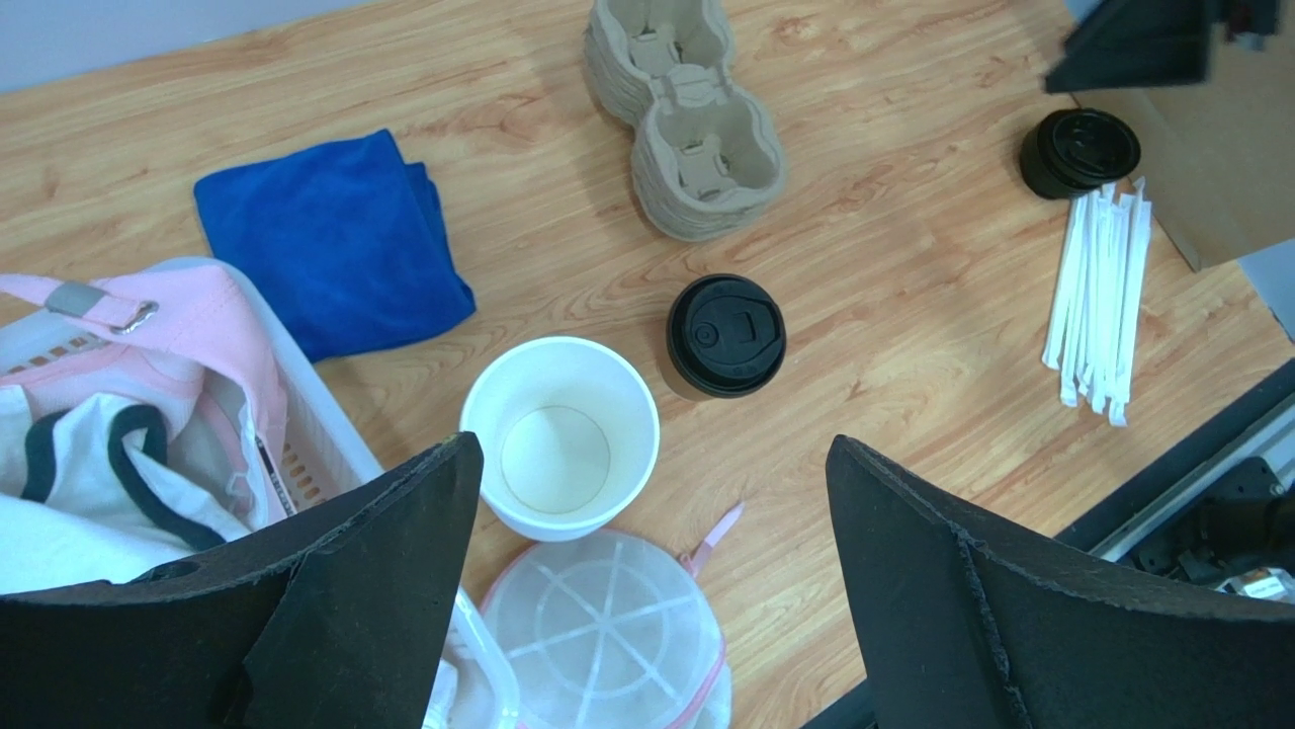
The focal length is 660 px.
[request] check: width of the black lid near (x=725, y=335) < 6 cm? Answer yes or no.
[reply] No.
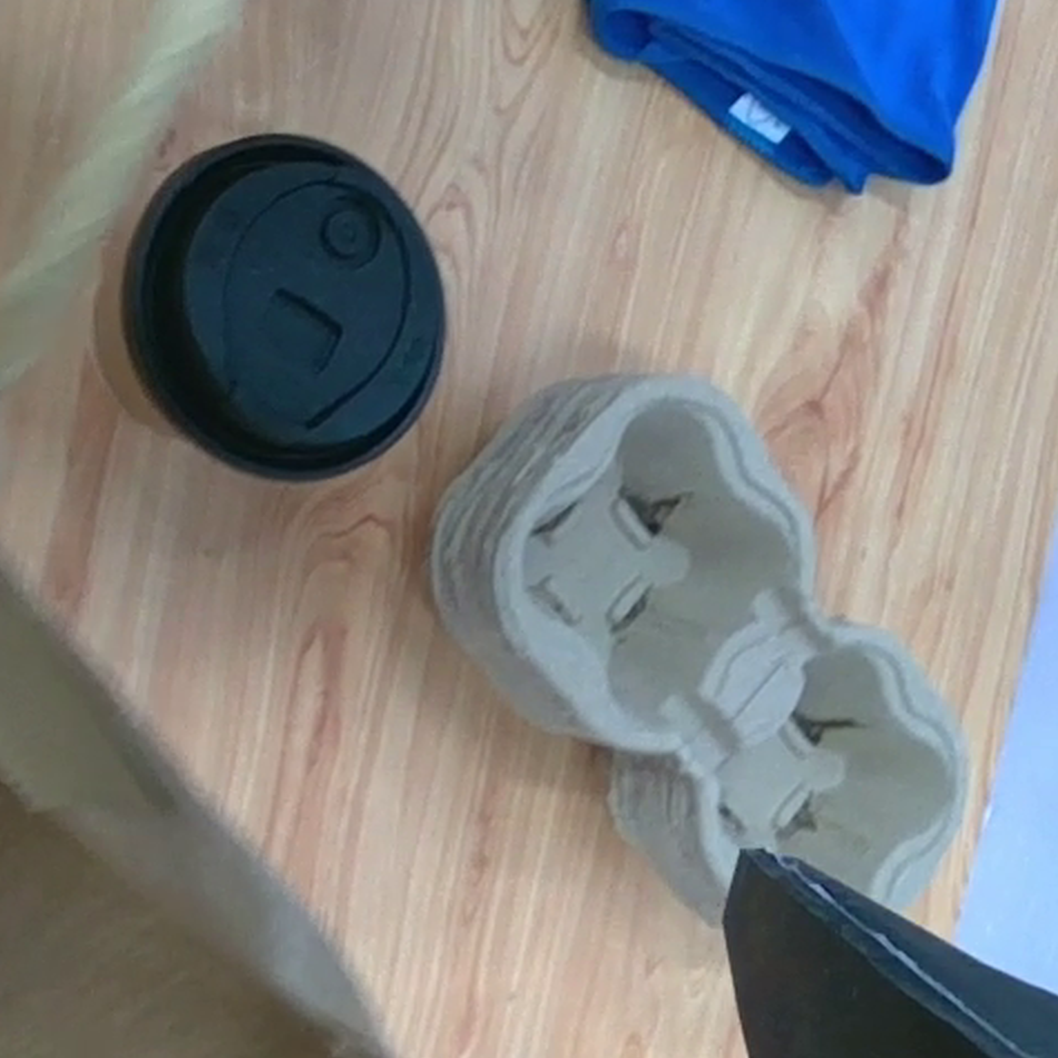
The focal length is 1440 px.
[request] check: width of the lid near (x=279, y=263) < 5.6 cm? Answer yes or no.
[reply] No.
